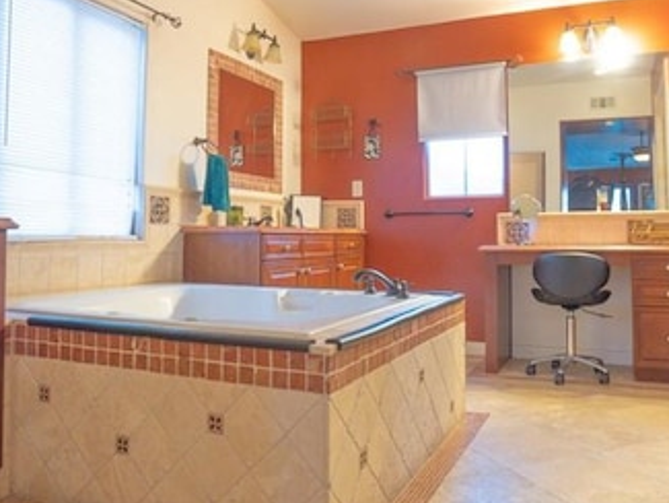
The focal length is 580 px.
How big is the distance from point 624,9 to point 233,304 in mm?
3134

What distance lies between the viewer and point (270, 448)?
152cm

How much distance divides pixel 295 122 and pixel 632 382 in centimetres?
295

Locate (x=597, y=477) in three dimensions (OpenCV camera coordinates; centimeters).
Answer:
(92, 77, 203)

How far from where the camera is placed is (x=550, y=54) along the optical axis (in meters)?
3.84

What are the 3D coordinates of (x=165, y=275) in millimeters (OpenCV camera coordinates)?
(-945, 121, 3344)

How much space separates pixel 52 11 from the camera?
2.69 m

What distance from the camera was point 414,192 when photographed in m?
4.26

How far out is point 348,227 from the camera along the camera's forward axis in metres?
4.47

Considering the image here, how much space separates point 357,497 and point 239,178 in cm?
265

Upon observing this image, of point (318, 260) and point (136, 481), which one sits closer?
point (136, 481)

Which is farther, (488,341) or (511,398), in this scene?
(488,341)

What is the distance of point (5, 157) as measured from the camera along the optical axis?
2512 millimetres

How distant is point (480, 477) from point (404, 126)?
2.81 m

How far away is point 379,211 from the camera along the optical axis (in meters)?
4.38

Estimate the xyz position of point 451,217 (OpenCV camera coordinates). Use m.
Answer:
(0.86, -0.26, 4.14)

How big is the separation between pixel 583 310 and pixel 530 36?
1.91 meters

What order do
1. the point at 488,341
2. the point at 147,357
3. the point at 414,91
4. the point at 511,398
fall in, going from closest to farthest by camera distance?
the point at 147,357 → the point at 511,398 → the point at 488,341 → the point at 414,91

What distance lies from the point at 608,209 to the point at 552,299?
0.90 meters

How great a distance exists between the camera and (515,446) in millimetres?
2333

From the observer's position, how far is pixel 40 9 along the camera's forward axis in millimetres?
2634

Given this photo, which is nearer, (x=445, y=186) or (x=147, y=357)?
(x=147, y=357)

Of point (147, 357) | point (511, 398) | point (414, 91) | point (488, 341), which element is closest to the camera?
point (147, 357)
